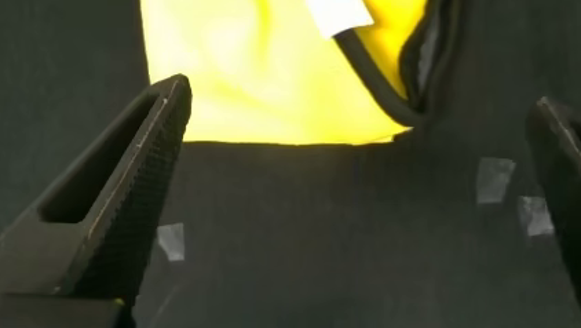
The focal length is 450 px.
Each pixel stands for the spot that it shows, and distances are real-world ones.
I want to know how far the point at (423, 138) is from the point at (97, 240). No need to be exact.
about 0.21 m
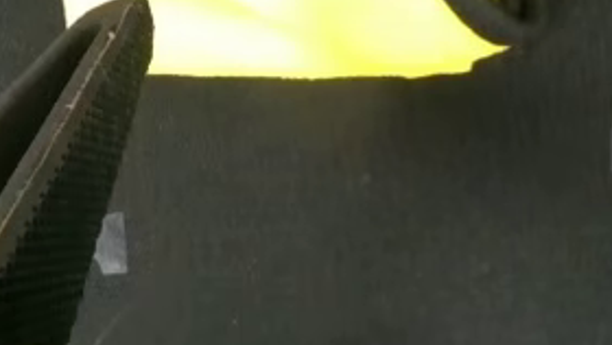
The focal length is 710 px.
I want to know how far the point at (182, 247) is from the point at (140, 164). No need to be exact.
about 0.04 m
